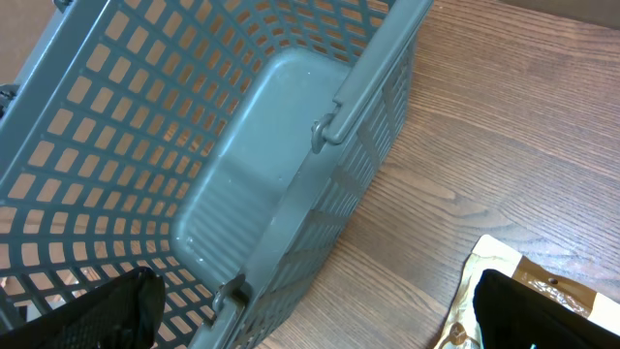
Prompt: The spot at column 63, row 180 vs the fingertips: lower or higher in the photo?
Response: In the photo, the spot at column 63, row 180 appears higher than the fingertips.

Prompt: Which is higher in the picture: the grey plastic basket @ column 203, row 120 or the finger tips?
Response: The grey plastic basket @ column 203, row 120 is higher in the picture.

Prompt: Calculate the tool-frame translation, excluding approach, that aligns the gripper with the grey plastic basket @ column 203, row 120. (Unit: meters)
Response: Shift 0.150 m to the left and 0.053 m down.

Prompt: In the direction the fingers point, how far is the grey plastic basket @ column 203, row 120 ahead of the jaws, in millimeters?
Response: 356 mm forward.

